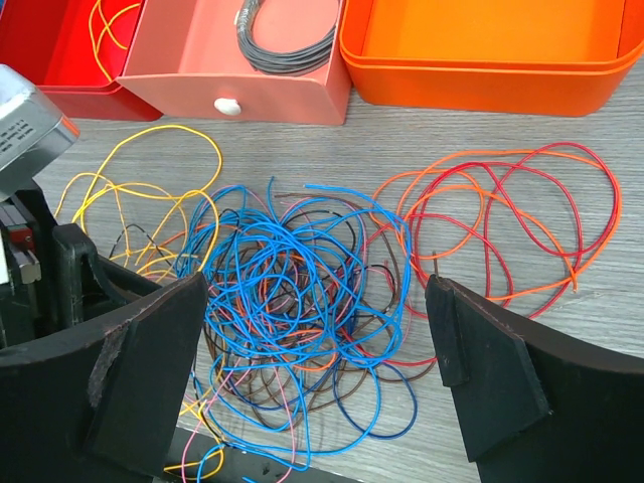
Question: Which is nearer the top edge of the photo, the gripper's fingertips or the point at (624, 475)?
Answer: the gripper's fingertips

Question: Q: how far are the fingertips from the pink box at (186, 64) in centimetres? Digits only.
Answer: 33

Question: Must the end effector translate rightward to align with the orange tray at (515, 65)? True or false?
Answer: true

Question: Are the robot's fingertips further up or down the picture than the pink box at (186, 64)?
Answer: down

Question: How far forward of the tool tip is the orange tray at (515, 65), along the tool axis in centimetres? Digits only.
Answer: 15

